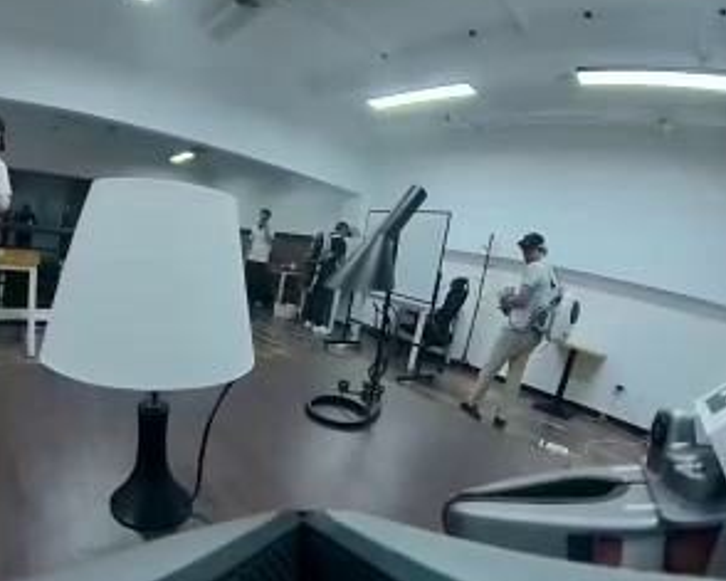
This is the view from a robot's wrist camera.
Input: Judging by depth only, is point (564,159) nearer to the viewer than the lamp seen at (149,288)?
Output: No.
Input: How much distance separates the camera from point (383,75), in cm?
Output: 404 cm.
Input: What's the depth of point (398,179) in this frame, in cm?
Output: 500 cm.
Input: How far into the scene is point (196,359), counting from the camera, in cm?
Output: 29 cm.
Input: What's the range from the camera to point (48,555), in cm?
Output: 22 cm.
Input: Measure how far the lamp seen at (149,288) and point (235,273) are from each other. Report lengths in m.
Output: 0.09 m.
